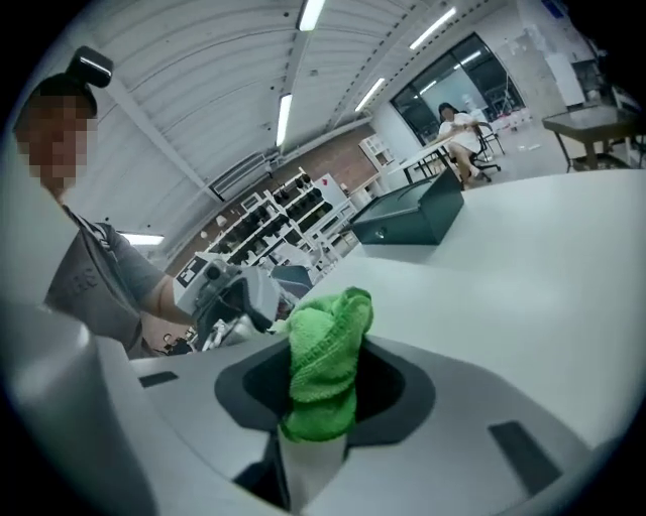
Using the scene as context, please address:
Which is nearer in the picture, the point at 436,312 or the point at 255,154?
the point at 436,312

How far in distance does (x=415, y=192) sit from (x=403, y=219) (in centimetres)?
8.9

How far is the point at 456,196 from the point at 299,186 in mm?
3558

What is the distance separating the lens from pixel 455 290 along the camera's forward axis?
0.472 feet

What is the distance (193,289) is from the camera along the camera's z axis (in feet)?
0.554

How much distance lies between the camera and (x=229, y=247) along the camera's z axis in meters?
2.904

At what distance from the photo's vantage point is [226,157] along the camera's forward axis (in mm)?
2291

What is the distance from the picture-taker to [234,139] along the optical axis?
2.034 metres

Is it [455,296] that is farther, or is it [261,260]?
[261,260]

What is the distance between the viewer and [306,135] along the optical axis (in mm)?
3594

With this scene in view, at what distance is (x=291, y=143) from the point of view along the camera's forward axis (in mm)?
3458

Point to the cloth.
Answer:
(326, 368)

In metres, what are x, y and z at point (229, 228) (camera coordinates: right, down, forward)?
(-2.067, -0.636, 2.883)

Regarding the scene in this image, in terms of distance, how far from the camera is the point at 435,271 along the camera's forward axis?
0.186 m

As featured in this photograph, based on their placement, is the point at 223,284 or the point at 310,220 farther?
the point at 310,220

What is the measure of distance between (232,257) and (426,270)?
349.1 centimetres

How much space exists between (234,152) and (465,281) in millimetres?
3595

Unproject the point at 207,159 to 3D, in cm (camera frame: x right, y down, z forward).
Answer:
(-206.2, -170.1, 194.9)
